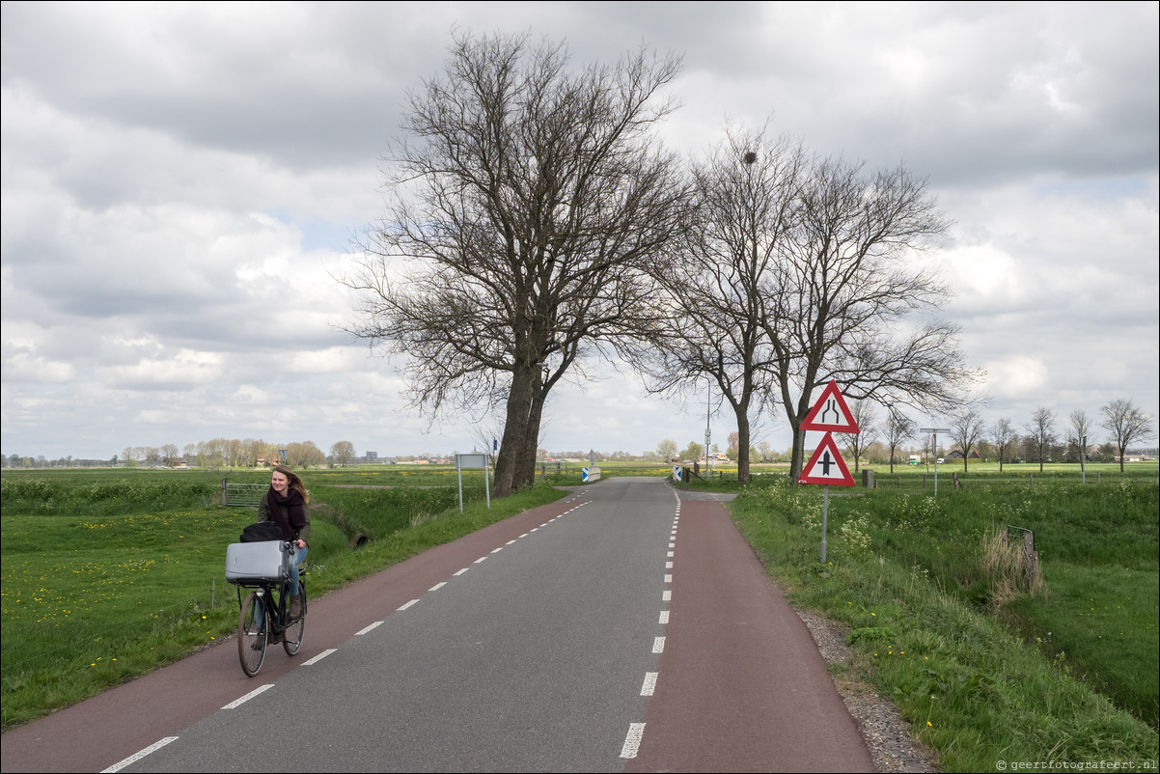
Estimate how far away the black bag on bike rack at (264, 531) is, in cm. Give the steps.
Opposite edges: (239, 536), (282, 533)
True size ~ 39.9 cm
Apparent size = sqrt((282 - 239)**2 + (536 - 533)**2) = 43 px
Focal length ~ 820 px
Distance = focal length * true size / apparent size = 820 * 39.9 / 43 = 760.9 cm
